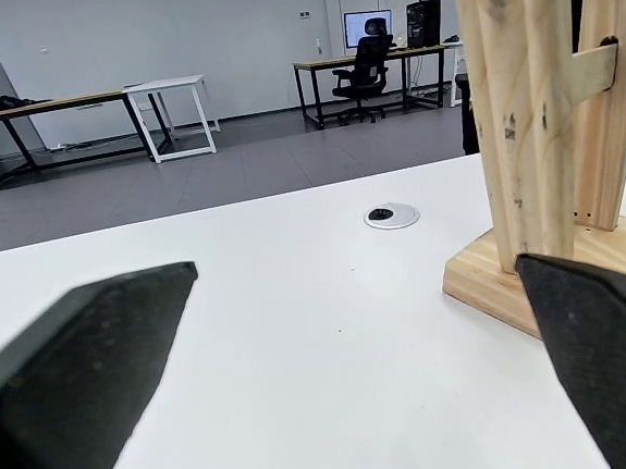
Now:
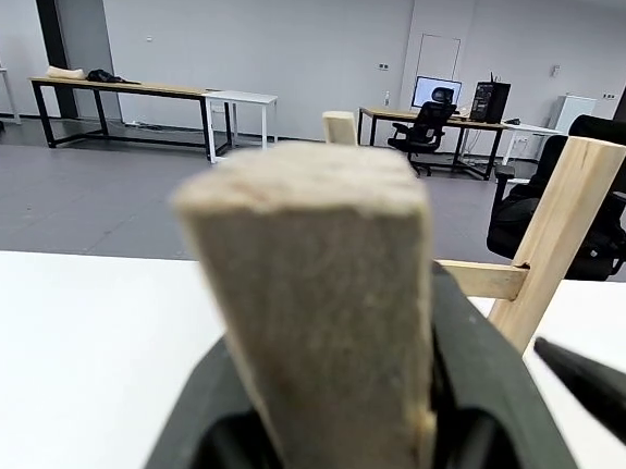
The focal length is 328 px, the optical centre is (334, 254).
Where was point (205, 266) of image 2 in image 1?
moved
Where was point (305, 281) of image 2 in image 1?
moved
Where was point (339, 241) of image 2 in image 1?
moved
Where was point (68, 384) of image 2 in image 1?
hidden
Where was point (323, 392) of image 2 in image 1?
moved
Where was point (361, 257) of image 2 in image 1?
moved
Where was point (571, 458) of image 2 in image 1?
on the gripper
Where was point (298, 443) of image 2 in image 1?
moved
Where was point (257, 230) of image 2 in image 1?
moved
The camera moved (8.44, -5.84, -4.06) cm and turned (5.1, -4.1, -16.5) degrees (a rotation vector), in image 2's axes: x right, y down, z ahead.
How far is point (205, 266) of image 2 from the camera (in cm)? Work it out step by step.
In image 1: it moved, so can't triangulate
Depth ≈ 4.8 cm
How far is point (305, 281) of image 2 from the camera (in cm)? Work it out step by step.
In image 1: it moved, so can't triangulate
Depth ≈ 4.8 cm
